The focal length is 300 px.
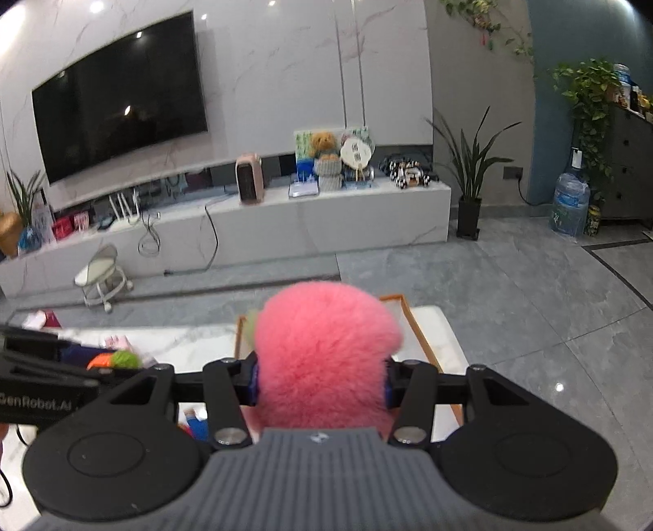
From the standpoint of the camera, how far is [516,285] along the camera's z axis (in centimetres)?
118.9

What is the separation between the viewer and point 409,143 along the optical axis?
1543mm

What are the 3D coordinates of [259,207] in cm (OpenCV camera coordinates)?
(-29.4, -32.4, 142.3)

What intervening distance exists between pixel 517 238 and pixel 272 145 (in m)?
1.51

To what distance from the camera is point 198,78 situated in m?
1.20

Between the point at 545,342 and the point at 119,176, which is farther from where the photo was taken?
the point at 119,176

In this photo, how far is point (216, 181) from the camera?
65.92 inches

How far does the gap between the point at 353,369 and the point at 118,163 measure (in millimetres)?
1963

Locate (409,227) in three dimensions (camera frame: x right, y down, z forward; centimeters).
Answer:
(45.7, -24.7, 152.9)

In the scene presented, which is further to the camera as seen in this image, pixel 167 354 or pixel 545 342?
pixel 545 342

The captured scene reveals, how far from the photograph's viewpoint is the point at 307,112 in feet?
4.70

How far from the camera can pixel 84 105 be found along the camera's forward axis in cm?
113.8

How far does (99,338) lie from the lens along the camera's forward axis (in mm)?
527

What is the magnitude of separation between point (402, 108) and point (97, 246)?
1.89 metres

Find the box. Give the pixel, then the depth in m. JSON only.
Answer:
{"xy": [421, 341], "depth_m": 0.323}

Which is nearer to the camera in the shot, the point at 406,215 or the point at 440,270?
the point at 440,270

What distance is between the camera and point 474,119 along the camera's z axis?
1472mm

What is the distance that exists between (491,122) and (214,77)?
159.9 cm
